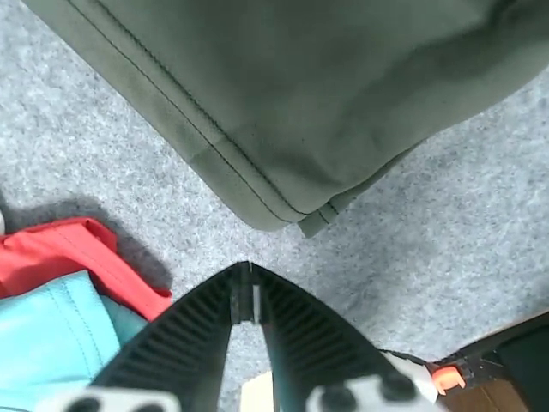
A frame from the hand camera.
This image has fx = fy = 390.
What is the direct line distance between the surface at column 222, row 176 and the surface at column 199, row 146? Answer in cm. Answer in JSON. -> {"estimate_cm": 1.7}
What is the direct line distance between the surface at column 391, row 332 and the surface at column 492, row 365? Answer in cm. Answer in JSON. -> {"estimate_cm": 8.2}
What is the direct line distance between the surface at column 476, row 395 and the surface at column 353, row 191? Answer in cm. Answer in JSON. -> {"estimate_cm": 19.4}
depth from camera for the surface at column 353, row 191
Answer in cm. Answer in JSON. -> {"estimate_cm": 18.1}
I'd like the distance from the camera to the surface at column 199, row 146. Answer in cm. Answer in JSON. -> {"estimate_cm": 17.0}
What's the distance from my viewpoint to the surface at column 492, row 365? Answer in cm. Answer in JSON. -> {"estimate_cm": 25.4}
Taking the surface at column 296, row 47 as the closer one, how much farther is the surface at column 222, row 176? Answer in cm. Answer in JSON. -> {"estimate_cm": 3.0}
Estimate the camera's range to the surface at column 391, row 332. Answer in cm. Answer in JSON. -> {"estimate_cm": 23.2}
